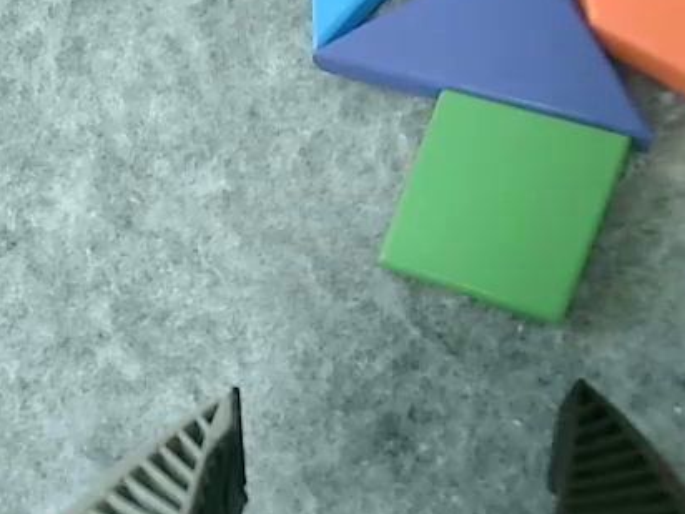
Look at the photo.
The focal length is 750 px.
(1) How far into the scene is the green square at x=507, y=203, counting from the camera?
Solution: Around 12.5 cm
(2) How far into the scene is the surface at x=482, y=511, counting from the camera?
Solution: Around 12.7 cm
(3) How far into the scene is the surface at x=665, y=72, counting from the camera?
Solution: Around 12.6 cm
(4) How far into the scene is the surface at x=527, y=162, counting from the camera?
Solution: Around 12.5 cm
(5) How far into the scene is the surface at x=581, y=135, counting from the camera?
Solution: Around 12.4 cm
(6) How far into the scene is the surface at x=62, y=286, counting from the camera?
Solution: Around 15.2 cm
